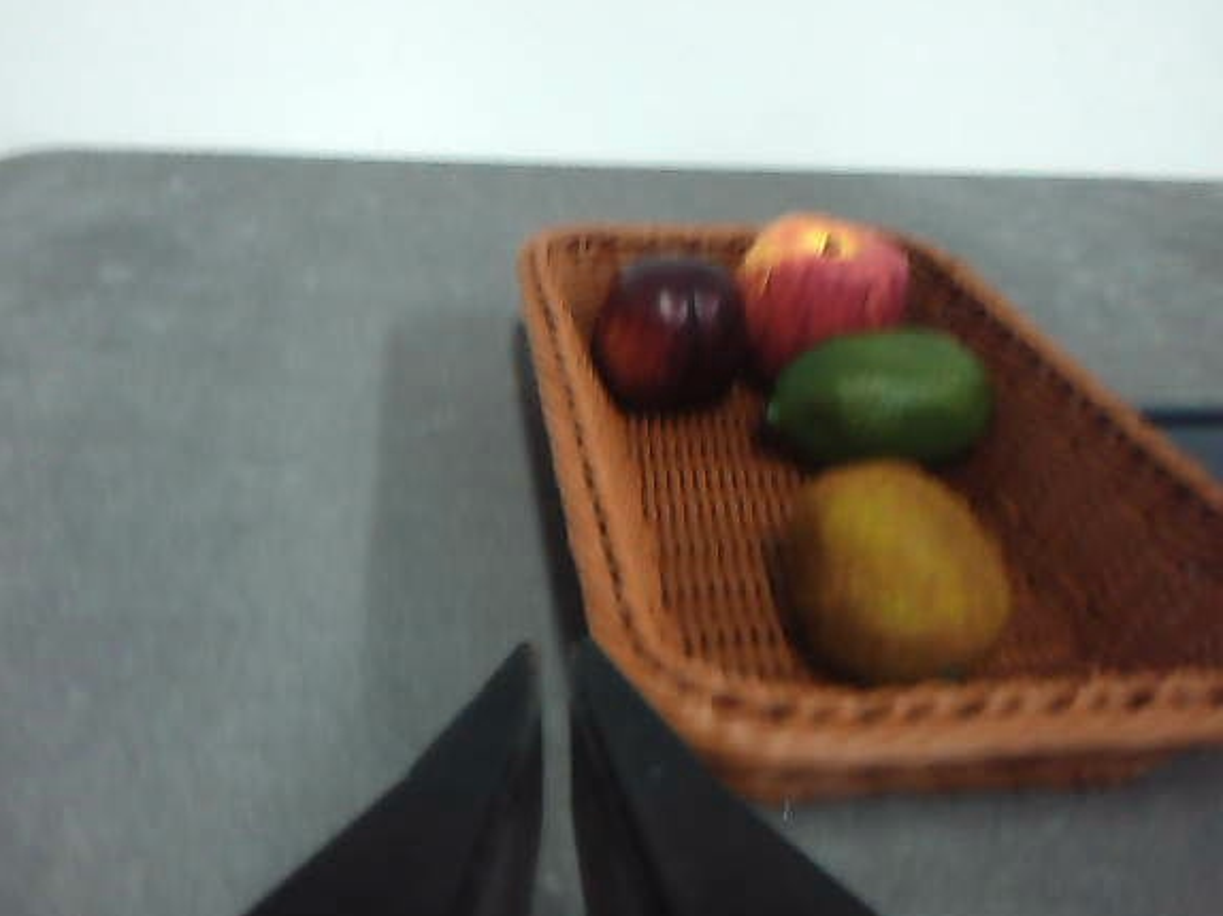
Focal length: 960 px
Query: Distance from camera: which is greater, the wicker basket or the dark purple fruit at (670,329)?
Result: the dark purple fruit
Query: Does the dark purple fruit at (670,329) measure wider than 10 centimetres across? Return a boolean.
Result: false
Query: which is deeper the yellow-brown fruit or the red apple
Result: The red apple is further away.
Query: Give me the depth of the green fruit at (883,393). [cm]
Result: 34.2 centimetres, roughly.
